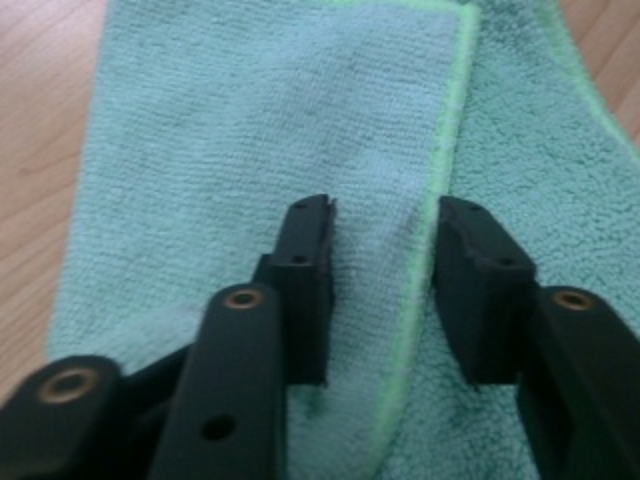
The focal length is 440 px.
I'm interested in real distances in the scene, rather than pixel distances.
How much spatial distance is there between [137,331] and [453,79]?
9.7cm

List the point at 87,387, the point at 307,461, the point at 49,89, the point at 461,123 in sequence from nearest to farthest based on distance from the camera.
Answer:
1. the point at 87,387
2. the point at 307,461
3. the point at 461,123
4. the point at 49,89

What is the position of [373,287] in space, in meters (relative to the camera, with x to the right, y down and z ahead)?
(0.012, 0.010, 0.094)

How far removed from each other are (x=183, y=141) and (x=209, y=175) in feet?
0.046

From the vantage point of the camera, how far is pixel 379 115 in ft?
0.359

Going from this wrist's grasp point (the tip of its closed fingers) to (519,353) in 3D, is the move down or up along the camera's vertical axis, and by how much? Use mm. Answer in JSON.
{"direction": "down", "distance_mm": 18}

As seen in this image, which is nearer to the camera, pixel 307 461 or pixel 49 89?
pixel 307 461

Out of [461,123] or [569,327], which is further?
[461,123]

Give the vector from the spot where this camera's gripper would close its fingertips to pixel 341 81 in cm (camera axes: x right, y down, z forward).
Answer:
(-1.4, -4.4, 0.3)

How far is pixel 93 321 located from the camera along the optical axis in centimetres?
10.1

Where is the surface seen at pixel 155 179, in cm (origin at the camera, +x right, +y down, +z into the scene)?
(-4.1, -1.5, 11.2)

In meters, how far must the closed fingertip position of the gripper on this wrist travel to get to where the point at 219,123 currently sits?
0.056

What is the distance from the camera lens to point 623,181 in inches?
3.95

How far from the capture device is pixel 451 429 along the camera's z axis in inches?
3.34

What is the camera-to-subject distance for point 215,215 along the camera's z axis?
0.106 meters

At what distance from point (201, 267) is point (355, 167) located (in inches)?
1.71

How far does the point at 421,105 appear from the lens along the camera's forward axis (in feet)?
0.358

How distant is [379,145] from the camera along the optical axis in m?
0.107

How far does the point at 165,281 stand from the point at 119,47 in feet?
0.250

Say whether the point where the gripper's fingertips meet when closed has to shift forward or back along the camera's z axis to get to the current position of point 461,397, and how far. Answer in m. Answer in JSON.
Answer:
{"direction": "back", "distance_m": 0.024}

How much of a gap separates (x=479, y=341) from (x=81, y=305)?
3.44 inches

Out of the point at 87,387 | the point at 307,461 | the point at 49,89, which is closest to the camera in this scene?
the point at 87,387

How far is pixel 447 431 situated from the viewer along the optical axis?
85 millimetres

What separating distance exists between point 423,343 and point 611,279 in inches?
1.79

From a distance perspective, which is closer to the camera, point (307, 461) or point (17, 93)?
point (307, 461)

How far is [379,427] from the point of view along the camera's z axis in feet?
0.279

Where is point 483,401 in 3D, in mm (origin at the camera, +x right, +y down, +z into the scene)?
(33, 33, 86)
